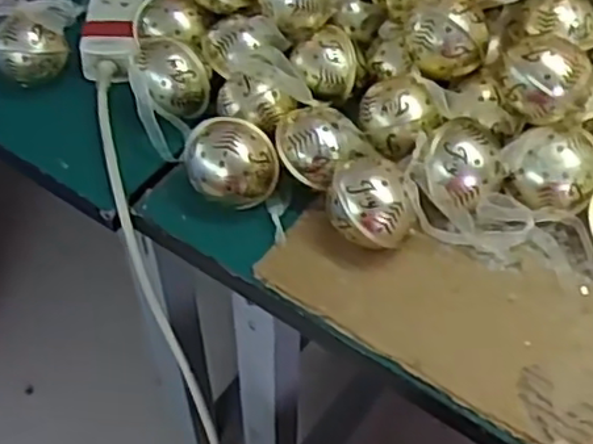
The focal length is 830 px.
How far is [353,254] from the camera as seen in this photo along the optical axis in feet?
1.755

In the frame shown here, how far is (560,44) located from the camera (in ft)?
1.662

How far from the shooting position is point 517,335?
1.604 feet

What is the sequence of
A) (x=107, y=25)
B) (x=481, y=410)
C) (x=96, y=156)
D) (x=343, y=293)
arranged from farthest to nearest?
(x=107, y=25), (x=96, y=156), (x=343, y=293), (x=481, y=410)

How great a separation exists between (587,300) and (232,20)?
1.046ft

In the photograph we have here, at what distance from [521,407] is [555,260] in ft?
0.347

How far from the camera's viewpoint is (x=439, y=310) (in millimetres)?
504

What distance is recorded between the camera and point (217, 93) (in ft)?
1.939

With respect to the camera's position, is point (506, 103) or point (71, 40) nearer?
point (506, 103)

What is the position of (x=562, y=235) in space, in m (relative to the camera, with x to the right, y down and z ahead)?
(0.170, 0.009, 0.531)

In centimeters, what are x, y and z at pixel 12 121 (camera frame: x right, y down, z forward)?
(-21.0, -7.4, 60.8)

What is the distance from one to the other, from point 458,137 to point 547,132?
0.186ft

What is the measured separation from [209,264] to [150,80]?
0.140m

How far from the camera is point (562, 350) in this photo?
1.587ft

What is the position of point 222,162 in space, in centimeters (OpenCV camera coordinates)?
(-4.7, -3.8, 52.3)

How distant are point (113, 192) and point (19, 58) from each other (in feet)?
0.446

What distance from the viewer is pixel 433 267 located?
0.523 m

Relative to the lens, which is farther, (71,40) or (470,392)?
(71,40)

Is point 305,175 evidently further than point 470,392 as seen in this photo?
Yes

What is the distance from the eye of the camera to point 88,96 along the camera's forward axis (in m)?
0.631

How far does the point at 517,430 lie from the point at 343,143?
203 mm

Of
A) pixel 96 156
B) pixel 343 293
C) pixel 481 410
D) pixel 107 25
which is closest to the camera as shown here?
pixel 481 410

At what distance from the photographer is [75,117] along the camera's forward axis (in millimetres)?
613
